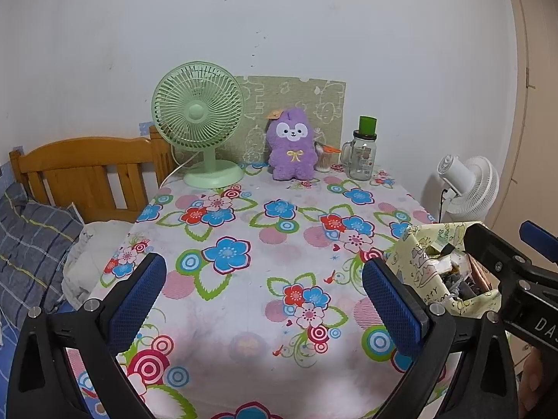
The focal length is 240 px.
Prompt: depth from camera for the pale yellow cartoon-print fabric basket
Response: Roughly 10.7 inches.

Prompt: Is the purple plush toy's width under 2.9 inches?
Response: no

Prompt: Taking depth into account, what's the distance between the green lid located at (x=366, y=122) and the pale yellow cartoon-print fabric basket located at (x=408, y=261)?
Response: 17.9 inches or so.

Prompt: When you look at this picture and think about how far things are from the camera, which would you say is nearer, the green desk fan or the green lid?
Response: The green desk fan is in front.

